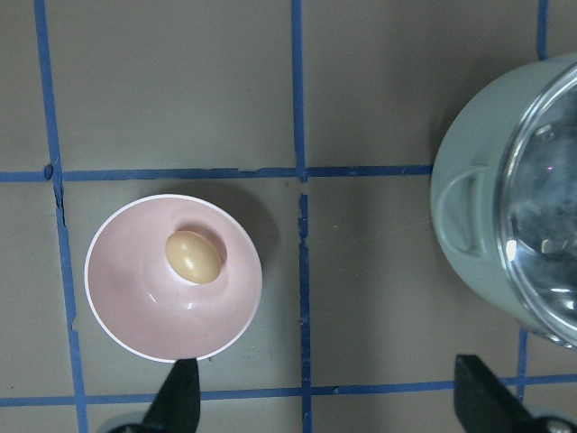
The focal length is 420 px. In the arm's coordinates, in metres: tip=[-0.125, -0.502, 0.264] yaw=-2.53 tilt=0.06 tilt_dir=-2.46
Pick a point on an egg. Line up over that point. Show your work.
Egg: at (193, 257)
Where the gripper would land: (289, 245)
Offset right in the image ≈ -0.090 m
Offset up in the image ≈ -0.001 m
Image right, in the arm's axes = (cos(yaw), sin(yaw)) = (cos(-2.53), sin(-2.53)) = (-0.819, -0.574)
Image up, in the arm's axes = (-sin(yaw), cos(yaw)) = (0.574, -0.819)
Move = offset right × image right + offset up × image up = -0.090 × (-0.819, -0.574) + (-0.001) × (0.574, -0.819) = (0.073, 0.052) m
Goal = tip + move = (-0.125, -0.502) + (0.073, 0.052) = (-0.052, -0.450) m
Distance to move = √(0.073² + 0.052²) = 0.090 m
Lined up before the move (within 0.02 m)? 0.090 ≥ 0.02, so no
